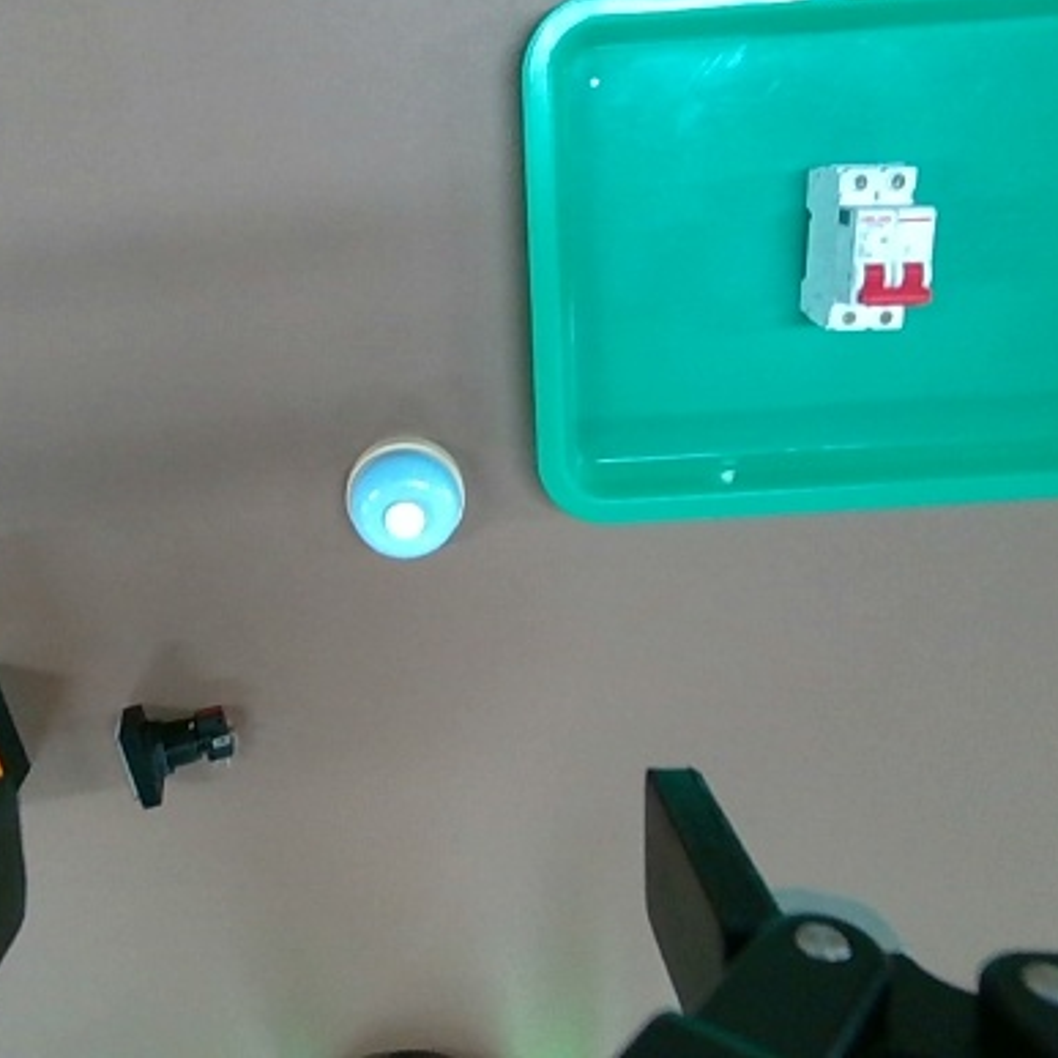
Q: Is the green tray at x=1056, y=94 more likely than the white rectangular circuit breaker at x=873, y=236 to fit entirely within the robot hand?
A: no
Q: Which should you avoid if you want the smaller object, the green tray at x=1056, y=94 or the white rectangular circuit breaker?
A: the green tray
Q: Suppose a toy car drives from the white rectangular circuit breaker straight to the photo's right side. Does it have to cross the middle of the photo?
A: no
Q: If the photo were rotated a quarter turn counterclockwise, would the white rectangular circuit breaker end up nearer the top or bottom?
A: top
